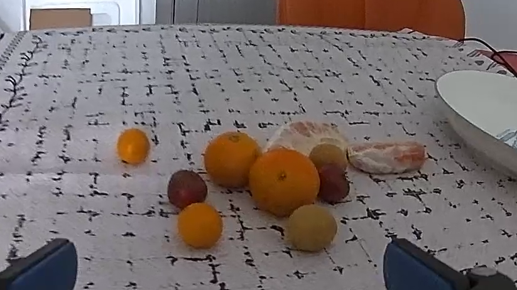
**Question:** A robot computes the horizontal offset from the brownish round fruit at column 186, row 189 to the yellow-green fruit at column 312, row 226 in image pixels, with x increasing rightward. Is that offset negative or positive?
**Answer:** positive

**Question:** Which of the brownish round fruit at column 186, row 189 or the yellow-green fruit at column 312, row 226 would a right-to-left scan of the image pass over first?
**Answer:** the yellow-green fruit

